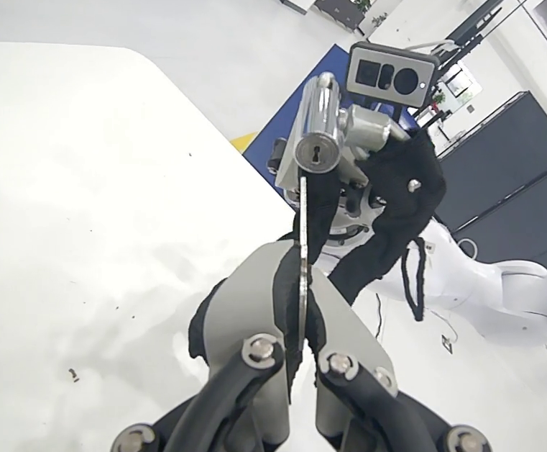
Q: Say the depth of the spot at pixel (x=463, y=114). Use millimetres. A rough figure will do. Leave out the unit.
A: 5420
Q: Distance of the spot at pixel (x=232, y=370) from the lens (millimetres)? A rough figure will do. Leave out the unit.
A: 81
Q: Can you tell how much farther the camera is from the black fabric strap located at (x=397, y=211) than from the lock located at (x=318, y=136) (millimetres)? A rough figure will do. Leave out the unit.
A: 36
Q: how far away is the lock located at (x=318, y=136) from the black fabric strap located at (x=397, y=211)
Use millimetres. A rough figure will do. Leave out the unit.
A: 65
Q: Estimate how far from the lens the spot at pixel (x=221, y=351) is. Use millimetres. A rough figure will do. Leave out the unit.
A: 94
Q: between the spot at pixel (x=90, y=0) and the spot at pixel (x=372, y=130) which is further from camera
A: spot at pixel (x=90, y=0)
